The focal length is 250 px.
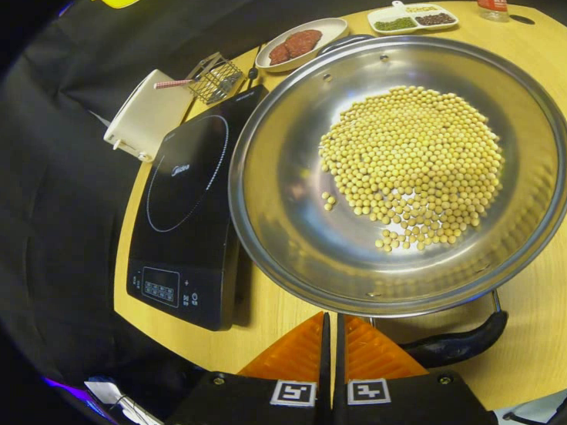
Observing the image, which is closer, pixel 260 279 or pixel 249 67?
pixel 260 279

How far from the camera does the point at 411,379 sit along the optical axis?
0.196 feet

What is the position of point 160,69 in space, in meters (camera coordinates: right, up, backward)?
(-0.407, 0.482, -0.570)

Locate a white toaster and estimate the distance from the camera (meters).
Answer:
(145, 117), 0.440 meters

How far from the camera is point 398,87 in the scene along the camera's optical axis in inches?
8.12

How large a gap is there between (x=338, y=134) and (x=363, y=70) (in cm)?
8.8

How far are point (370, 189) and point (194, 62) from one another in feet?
2.355

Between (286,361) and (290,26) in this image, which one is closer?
(286,361)

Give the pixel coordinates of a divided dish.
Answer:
(411, 19)

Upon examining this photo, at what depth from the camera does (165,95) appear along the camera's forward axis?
0.474 metres

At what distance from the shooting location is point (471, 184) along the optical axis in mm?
149

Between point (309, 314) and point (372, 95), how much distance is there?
26.3 cm

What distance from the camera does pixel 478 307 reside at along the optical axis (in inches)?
5.27

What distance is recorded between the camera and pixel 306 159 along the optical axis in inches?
9.47

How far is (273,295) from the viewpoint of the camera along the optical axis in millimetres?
249

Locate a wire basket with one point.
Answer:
(215, 78)

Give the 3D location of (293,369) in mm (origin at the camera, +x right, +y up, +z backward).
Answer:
(0, -74, -84)

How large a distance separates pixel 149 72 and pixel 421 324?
89.3 centimetres

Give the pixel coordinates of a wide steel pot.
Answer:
(292,236)

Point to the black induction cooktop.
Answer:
[184,213]

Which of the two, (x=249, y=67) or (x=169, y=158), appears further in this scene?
(x=249, y=67)

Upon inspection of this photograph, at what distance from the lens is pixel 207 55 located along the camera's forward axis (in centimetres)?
57.0
